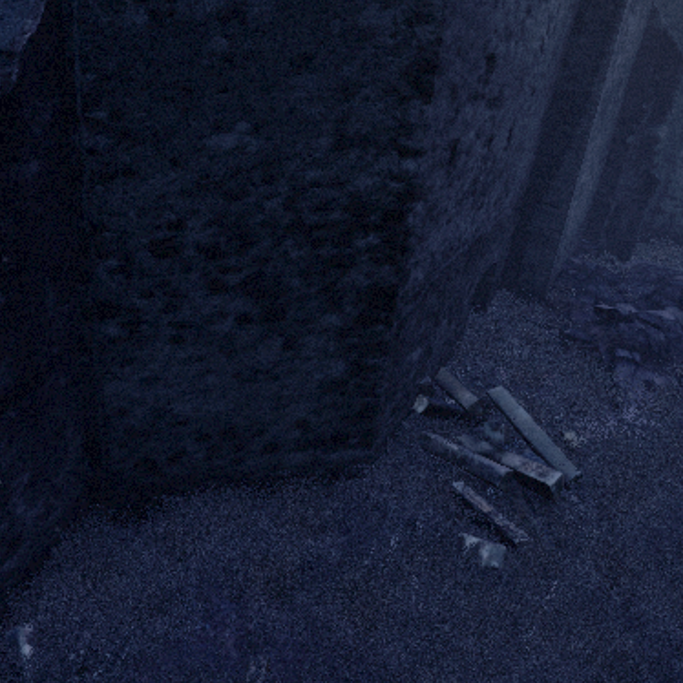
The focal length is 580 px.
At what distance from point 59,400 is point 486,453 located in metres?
4.83

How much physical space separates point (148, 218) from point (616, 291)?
10.2 m

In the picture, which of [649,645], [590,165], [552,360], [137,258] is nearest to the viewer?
[137,258]

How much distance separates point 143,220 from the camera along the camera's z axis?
15.3 feet

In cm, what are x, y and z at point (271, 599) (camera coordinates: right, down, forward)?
(-67, 234, 585)

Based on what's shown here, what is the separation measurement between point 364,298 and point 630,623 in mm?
4042

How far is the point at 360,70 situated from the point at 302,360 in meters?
2.83

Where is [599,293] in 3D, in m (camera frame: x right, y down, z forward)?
(5.11, -1.05, 11.86)

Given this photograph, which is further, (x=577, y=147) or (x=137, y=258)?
(x=577, y=147)

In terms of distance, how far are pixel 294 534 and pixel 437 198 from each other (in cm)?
365

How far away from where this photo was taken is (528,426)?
785 cm

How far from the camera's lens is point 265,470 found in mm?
6572

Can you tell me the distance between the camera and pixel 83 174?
4314mm

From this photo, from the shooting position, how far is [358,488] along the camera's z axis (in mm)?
7035

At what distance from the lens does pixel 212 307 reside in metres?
5.31

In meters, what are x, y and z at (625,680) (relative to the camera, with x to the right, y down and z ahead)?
(2.39, 2.80, 5.59)

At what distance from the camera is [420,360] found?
297 inches

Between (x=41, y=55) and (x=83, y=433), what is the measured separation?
133 inches

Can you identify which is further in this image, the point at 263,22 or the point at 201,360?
the point at 201,360

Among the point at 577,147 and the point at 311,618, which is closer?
the point at 311,618

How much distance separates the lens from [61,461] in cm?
531

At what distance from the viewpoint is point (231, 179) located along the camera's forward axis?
471 cm

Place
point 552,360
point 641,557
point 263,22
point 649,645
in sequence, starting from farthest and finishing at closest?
point 552,360 > point 641,557 > point 649,645 > point 263,22
